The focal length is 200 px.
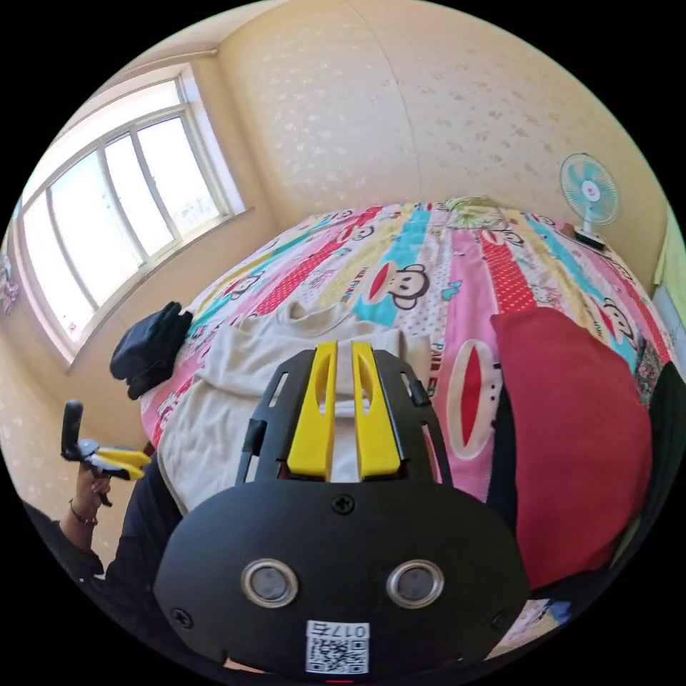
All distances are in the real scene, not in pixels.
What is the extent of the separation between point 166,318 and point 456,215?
1.887m

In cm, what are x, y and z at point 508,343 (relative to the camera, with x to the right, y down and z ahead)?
(33.4, -1.1, 31.8)

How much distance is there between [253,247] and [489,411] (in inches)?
107.79

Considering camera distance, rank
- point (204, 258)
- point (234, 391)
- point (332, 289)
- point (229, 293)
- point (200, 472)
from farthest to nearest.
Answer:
1. point (204, 258)
2. point (229, 293)
3. point (332, 289)
4. point (234, 391)
5. point (200, 472)

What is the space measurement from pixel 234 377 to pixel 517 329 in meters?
0.702

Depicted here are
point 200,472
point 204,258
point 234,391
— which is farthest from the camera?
point 204,258

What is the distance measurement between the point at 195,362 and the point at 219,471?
0.553 m

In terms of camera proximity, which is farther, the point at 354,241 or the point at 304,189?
the point at 304,189

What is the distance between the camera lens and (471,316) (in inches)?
19.85

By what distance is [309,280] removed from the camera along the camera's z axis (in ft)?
2.920

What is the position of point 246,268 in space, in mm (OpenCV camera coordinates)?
(-722, -605, 1329)

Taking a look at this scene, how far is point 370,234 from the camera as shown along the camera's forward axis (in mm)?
1137

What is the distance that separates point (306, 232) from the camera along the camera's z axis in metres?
1.584

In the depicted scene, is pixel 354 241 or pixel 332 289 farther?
pixel 354 241

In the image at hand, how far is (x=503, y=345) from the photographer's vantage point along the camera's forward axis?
0.331m

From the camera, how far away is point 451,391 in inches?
15.21

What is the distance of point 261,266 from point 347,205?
1.330 metres

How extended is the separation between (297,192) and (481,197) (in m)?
2.039

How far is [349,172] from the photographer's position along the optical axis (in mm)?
1570

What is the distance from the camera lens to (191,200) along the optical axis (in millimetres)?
1619

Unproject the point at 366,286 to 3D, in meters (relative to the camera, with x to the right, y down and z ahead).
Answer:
(0.090, -0.239, 0.735)

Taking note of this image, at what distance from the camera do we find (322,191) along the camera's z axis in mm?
1862

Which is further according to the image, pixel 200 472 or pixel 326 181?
pixel 326 181
